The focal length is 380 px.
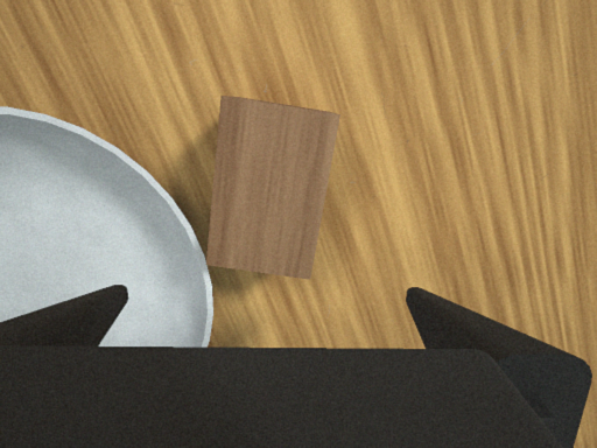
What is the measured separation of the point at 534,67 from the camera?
19.6cm

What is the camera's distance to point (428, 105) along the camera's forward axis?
7.94 inches

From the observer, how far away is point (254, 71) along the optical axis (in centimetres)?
19.6

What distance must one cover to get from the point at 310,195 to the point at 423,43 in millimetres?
103

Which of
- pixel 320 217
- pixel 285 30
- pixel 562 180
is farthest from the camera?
pixel 562 180

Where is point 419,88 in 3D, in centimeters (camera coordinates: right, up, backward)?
(6.3, 7.1, -19.9)

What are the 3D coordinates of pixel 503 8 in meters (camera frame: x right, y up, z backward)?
(0.101, 0.106, -0.188)

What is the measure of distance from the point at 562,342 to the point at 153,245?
0.869ft

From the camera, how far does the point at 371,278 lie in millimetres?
232

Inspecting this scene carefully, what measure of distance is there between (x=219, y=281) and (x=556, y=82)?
21.6cm

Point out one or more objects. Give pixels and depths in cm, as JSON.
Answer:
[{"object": "block", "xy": [269, 186], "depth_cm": 16.1}, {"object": "bowl", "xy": [96, 235], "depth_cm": 21.9}]

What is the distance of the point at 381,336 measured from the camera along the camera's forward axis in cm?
24.5

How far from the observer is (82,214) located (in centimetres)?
21.5

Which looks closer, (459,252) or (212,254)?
(212,254)

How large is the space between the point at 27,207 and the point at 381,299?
214mm

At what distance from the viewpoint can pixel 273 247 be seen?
169mm

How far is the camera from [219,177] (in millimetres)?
159

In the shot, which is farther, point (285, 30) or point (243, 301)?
point (243, 301)
